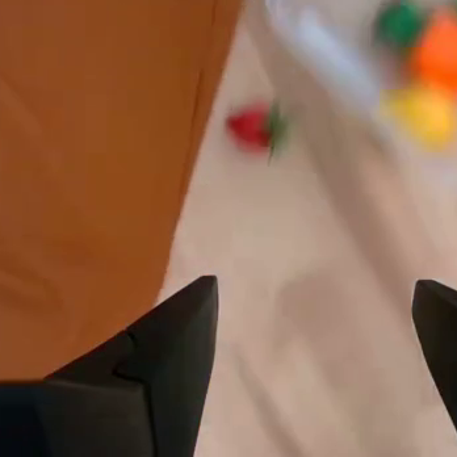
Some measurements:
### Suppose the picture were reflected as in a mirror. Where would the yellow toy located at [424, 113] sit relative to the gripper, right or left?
Left

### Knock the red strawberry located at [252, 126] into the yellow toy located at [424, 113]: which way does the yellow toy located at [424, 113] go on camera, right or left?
Right

